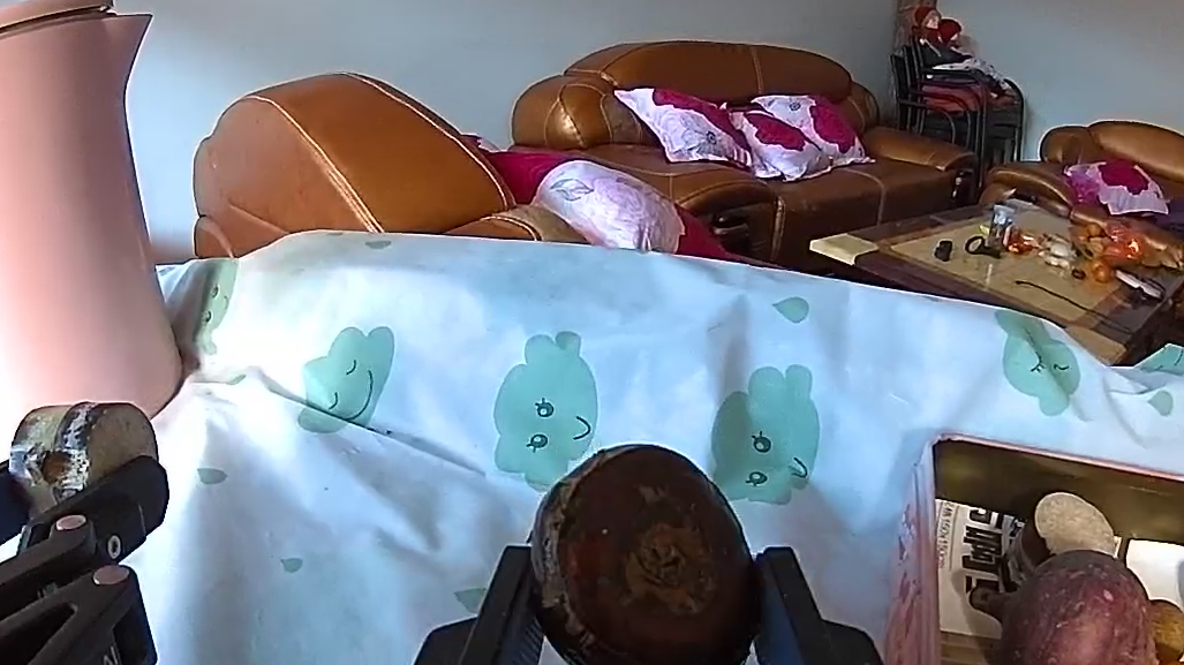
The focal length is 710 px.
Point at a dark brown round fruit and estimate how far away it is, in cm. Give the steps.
Position in the image: (649, 589)
Edge pixels: (536, 585), (752, 565)
Span in pixels = √((752 − 536)² + (585 − 565)²) = 217 px
Physical span ≈ 3.5 cm
Depth = focal length × physical span ÷ span in pixels = 710 × 3.5 ÷ 217 = 11.5 cm
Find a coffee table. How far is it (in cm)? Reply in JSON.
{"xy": [1013, 270], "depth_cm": 158.0}
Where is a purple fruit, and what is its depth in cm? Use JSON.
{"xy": [1079, 635], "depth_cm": 15.5}
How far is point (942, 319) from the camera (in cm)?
27.5
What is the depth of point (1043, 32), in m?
3.351
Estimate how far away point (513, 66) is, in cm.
244.5
